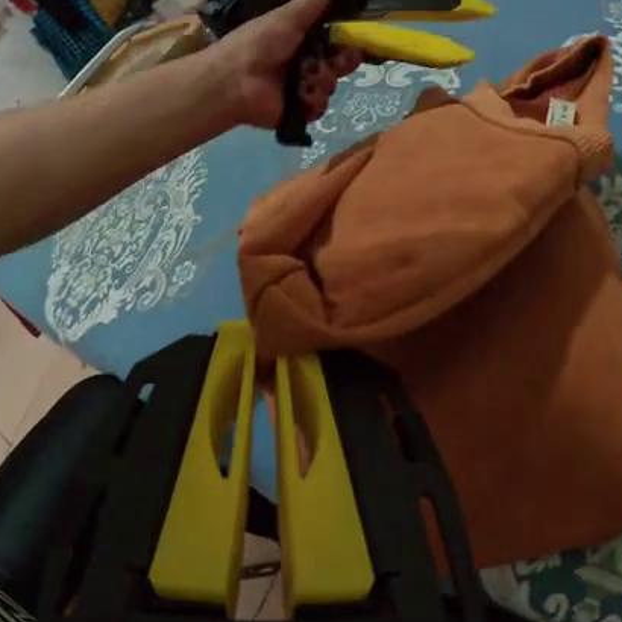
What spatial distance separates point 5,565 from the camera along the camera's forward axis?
35.7 centimetres

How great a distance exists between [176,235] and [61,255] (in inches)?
14.80

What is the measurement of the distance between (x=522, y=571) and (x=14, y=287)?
1160 mm

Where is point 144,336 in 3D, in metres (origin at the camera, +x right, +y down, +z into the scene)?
(-0.257, 0.037, 0.629)

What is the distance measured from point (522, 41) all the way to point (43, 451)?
98.9 cm

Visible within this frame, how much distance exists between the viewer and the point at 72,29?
2.796 metres

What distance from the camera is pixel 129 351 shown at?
0.629 meters

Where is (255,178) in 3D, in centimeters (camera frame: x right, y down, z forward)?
(-9.0, -22.6, 70.3)

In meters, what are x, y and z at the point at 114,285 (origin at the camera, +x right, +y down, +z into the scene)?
(-0.355, -0.049, 0.723)

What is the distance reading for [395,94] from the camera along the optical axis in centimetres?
67.4

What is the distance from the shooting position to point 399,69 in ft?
2.307

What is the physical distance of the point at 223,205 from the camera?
70.1 cm

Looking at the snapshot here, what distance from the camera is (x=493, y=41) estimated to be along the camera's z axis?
0.653m

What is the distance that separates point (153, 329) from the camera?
0.626 m

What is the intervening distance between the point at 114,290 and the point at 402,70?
65.1 centimetres

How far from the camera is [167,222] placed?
74.5 centimetres
